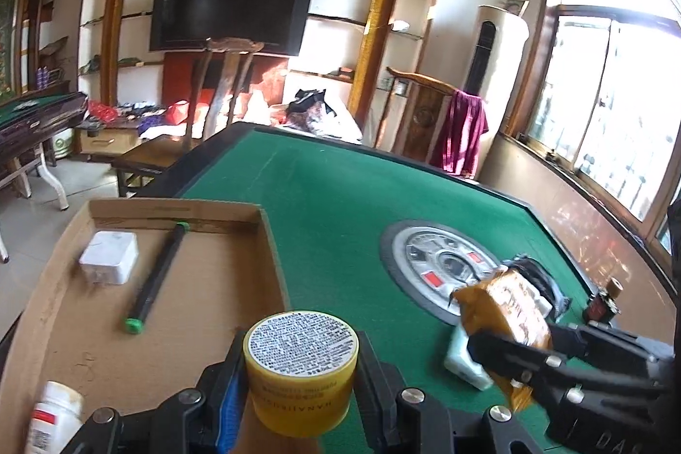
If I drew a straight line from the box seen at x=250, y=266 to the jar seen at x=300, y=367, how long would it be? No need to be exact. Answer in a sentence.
Measured in 3D, the distance from the box seen at x=250, y=266 to the jar seen at x=300, y=367 is 8 in.
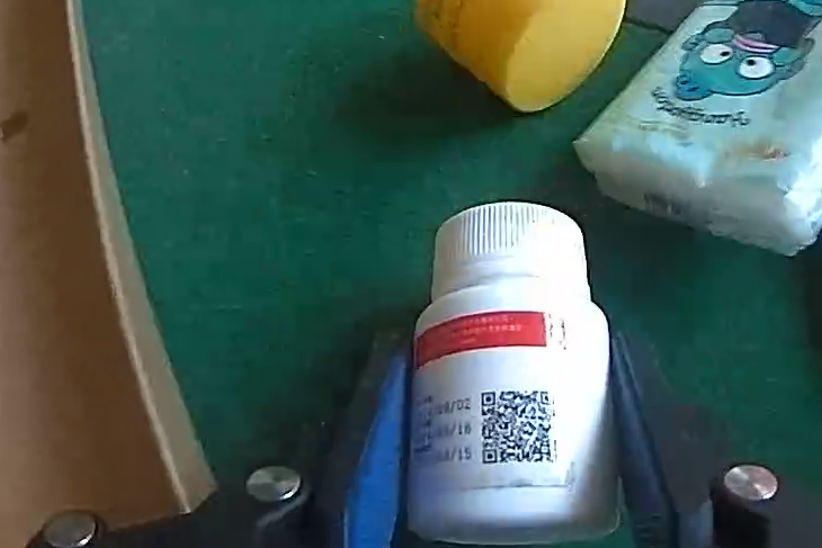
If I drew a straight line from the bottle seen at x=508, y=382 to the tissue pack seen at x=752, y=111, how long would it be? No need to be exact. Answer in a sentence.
Measured in 3D, the distance from the bottle seen at x=508, y=382 to the tissue pack seen at x=752, y=111 is 3 in.
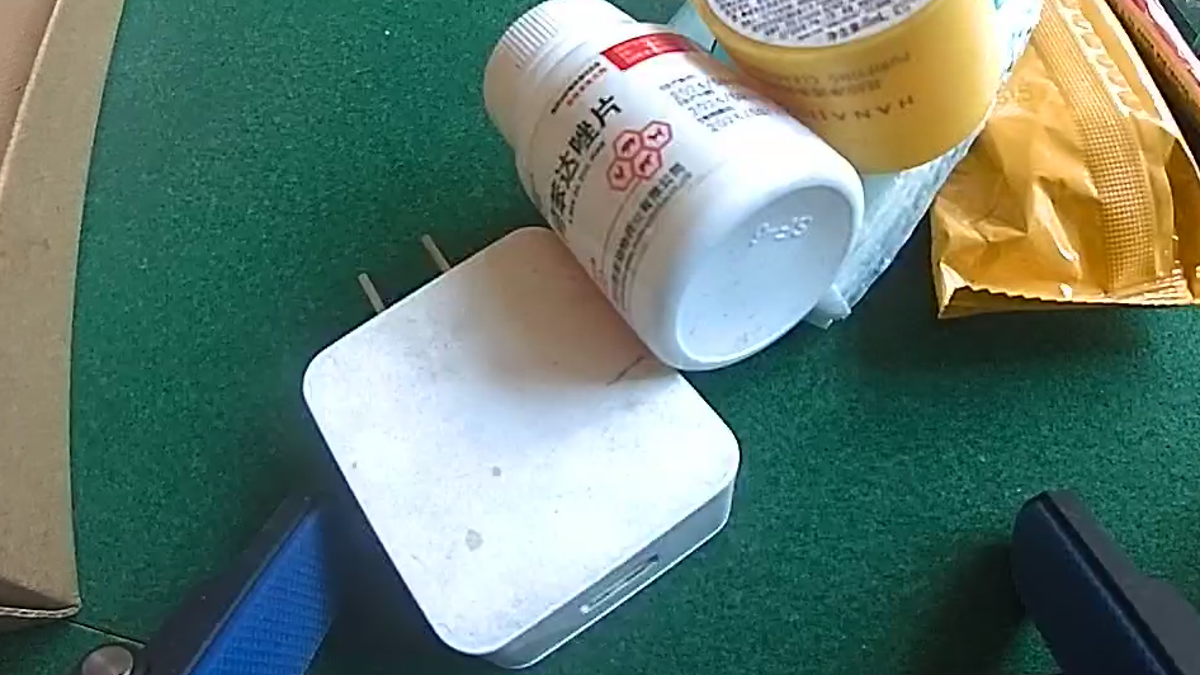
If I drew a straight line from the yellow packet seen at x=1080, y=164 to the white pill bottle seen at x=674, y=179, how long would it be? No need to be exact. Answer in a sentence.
Measured in 3D, the distance from the yellow packet seen at x=1080, y=164 to the white pill bottle seen at x=674, y=179 is 3 in.
